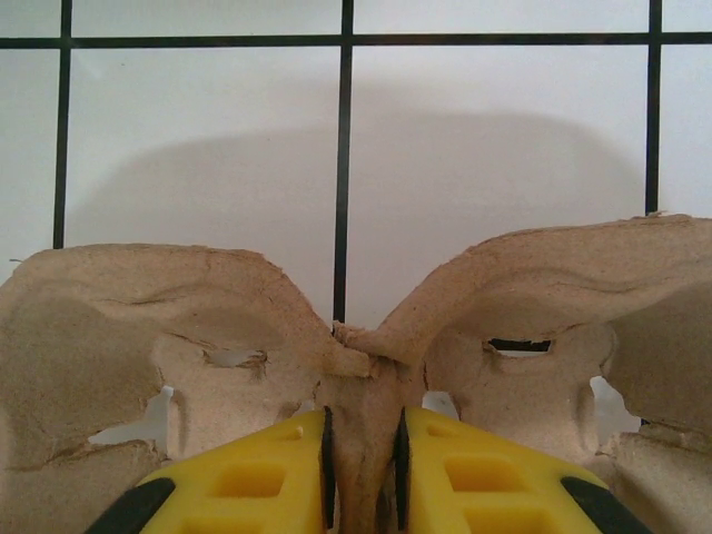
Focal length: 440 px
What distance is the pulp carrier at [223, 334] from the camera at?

0.100m

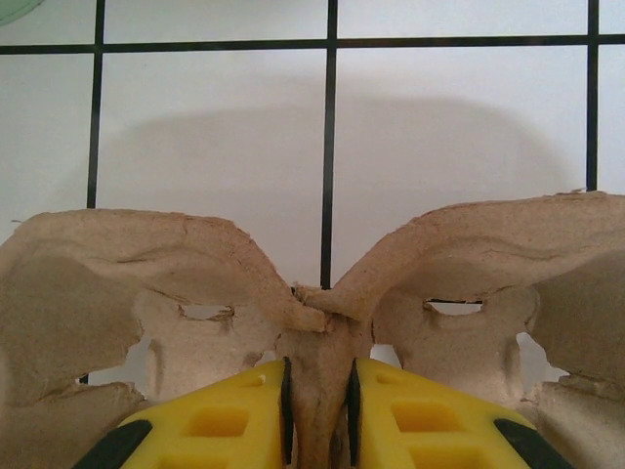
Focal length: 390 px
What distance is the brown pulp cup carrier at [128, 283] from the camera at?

0.102m

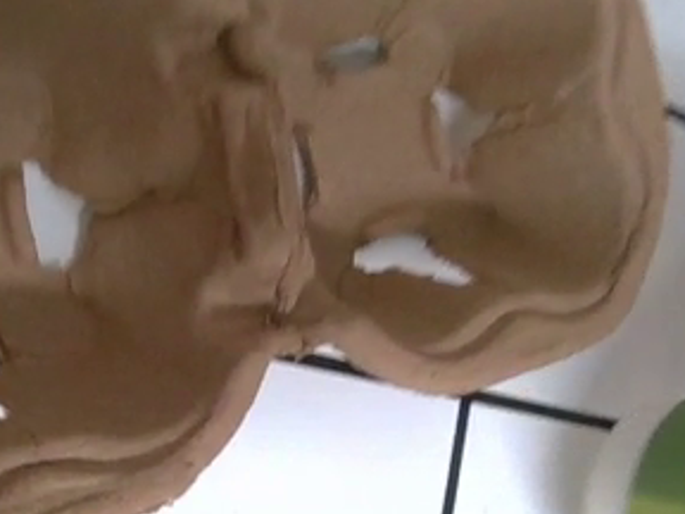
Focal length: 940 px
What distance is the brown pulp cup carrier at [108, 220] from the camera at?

0.189m

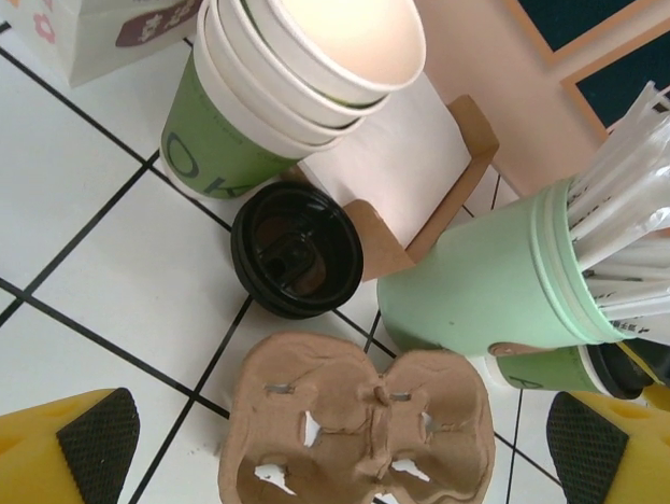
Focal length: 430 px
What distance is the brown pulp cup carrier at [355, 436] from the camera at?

0.266m

